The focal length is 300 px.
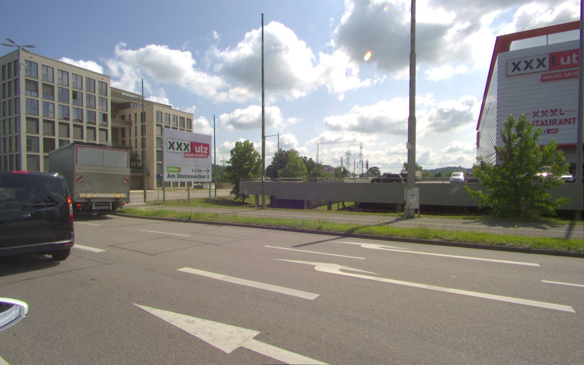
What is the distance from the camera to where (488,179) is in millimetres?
12289

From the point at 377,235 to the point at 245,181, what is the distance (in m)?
28.8

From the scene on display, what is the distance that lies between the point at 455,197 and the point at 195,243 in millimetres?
15138

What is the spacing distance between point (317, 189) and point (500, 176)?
11459mm

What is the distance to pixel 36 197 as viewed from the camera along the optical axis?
278 inches

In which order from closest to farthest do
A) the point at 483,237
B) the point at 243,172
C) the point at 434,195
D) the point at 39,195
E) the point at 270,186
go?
the point at 39,195 → the point at 483,237 → the point at 434,195 → the point at 270,186 → the point at 243,172

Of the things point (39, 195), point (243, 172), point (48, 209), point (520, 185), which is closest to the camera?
point (48, 209)

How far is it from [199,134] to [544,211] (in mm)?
24601

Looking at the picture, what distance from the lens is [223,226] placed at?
1227 cm

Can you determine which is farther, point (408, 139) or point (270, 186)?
point (270, 186)

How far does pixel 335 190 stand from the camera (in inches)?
829

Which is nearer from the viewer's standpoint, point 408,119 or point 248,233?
point 248,233

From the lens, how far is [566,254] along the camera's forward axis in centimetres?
694

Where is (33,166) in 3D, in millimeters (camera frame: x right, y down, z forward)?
(-51423, -4038, 59244)

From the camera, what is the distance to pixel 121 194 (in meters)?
16.1

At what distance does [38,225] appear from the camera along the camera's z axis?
5.74m

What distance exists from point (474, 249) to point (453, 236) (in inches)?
35.3

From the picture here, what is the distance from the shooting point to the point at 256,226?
11.9 meters

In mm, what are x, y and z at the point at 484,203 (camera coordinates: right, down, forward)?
(8765, 654, 13620)

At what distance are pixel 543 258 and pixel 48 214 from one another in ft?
34.5

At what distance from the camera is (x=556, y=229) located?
9888 millimetres

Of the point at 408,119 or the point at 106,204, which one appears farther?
the point at 106,204

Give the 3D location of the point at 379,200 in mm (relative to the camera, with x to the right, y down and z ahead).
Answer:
(5719, 762, 19521)
